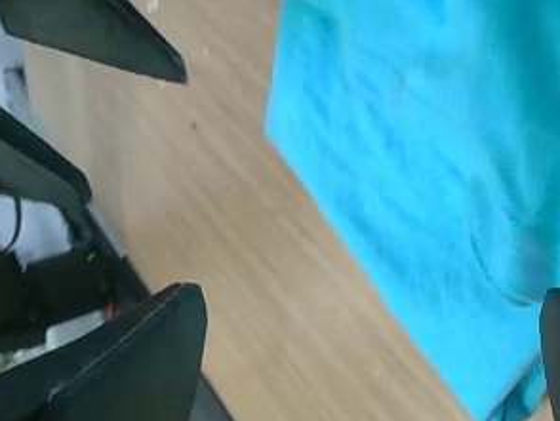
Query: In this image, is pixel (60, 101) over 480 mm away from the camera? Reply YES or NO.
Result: YES
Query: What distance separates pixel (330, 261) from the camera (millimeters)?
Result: around 360 mm
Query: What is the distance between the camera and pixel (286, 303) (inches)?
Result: around 16.4 in
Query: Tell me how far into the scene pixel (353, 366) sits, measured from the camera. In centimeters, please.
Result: around 36.8 cm
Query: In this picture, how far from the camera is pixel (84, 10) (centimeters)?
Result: around 26.4 cm
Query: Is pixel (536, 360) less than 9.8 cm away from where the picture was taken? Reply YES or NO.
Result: NO
